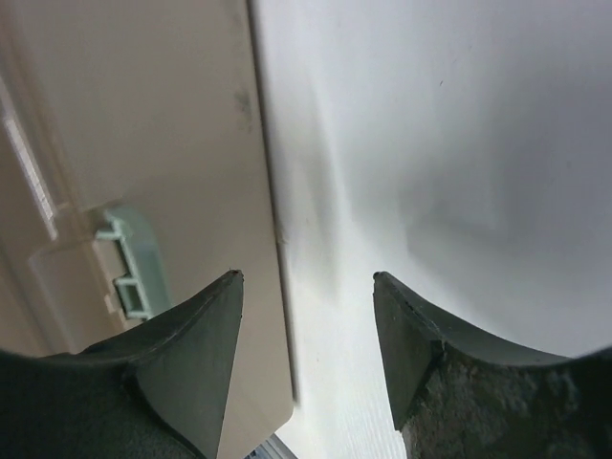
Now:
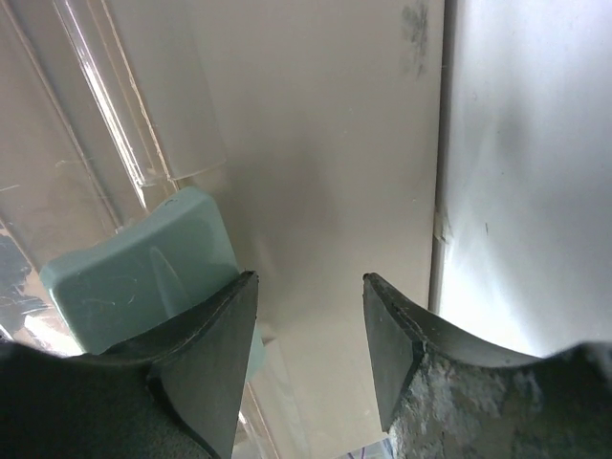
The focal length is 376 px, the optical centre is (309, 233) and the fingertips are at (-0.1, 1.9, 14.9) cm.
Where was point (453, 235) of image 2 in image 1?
[289, 237]
